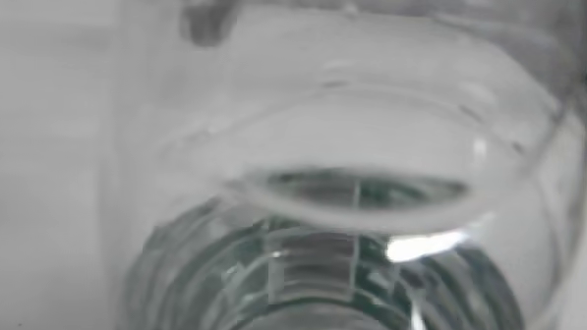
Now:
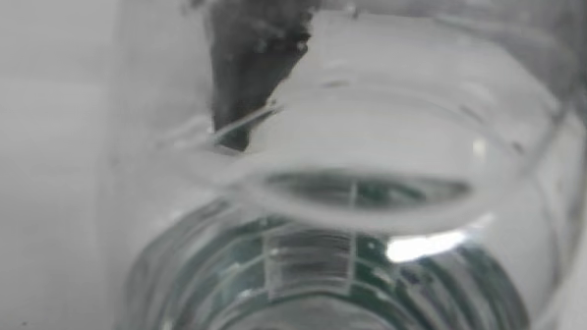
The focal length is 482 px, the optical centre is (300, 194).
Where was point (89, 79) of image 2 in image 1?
[87, 78]
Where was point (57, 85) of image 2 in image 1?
[54, 85]
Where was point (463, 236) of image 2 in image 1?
[463, 236]
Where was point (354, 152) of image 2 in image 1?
[353, 152]
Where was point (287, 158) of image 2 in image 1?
[286, 158]
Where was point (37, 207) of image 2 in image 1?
[34, 207]
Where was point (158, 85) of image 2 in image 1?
[156, 85]
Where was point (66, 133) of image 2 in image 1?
[63, 132]
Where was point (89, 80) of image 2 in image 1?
[87, 79]
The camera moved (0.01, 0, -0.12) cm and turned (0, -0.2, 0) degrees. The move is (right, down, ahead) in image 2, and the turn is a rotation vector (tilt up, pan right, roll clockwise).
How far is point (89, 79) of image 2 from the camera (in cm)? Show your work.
In image 1: (87, 78)
Lens distortion: small
Corrected for the turn = (87, 78) rotated by (0, 0.2, 0) degrees = (89, 78)
Parallax in y = 78 - 79 = -1 px, too small to triangulate
Depth: about 36.1 cm
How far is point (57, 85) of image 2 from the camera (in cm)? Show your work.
In image 1: (54, 85)
Lens distortion: small
Corrected for the turn = (54, 85) rotated by (0, 0.2, 0) degrees = (56, 85)
Parallax in x = 56 - 57 = -1 px, too small to triangulate
Depth: about 34.6 cm
